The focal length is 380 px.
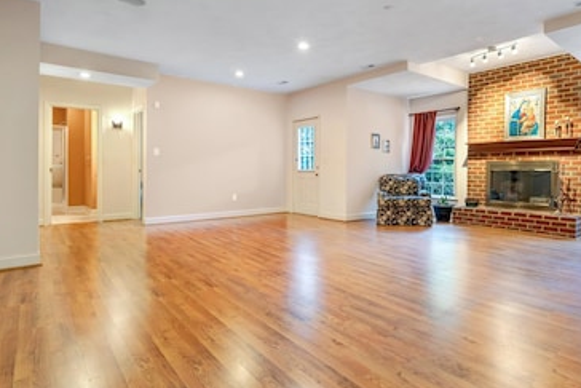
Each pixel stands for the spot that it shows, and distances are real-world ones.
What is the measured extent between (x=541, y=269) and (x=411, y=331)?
2004mm

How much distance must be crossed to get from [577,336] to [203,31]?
14.9 ft

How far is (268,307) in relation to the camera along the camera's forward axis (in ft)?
8.78

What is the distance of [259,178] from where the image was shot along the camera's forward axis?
7.79 m

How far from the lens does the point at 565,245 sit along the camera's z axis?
4337 millimetres

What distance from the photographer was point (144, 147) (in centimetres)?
664

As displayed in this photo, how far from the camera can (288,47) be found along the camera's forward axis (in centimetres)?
502

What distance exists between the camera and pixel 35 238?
4.05m

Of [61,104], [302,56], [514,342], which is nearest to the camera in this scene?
[514,342]

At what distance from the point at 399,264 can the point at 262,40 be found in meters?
3.16

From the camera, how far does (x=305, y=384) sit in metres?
1.72

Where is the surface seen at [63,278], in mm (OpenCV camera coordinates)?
(-1852, 691, 3588)

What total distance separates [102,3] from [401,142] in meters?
5.39

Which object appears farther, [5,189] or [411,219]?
[411,219]

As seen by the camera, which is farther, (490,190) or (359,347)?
(490,190)

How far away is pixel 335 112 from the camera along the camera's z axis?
6.81m

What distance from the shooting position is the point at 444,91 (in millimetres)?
6726

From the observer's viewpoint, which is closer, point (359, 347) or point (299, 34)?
point (359, 347)

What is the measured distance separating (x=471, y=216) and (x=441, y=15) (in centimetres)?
352

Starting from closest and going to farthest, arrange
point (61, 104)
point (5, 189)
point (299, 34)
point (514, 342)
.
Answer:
point (514, 342), point (5, 189), point (299, 34), point (61, 104)

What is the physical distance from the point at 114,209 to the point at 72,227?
0.84 meters

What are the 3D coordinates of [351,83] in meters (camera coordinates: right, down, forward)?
(1.12, -1.92, 6.44)

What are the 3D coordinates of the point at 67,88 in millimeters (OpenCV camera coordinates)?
(-3580, -1778, 6874)
